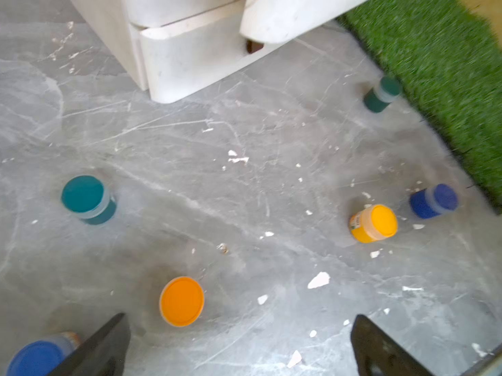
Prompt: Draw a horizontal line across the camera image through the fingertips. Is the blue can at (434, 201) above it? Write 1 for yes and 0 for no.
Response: 1

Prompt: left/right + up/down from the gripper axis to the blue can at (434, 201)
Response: right 229 millimetres, then down 35 millimetres

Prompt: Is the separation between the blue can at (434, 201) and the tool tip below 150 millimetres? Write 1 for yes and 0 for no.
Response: 0

